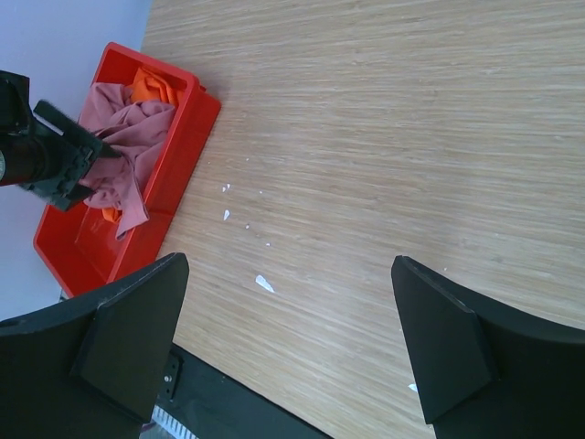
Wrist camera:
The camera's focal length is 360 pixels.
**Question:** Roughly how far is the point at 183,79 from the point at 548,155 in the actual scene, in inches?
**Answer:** In the real scene, the point at 183,79 and the point at 548,155 are separated by 18.4 in, point to point.

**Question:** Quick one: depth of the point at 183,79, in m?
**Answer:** The point at 183,79 has a depth from the camera of 0.520 m.

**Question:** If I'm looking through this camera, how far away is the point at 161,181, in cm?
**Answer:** The camera is separated from the point at 161,181 by 54.4 cm.

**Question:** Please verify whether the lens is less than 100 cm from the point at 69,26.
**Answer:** yep

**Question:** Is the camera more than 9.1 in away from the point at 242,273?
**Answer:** yep

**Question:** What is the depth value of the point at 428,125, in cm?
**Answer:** The point at 428,125 lies at roughly 40.0 cm from the camera.

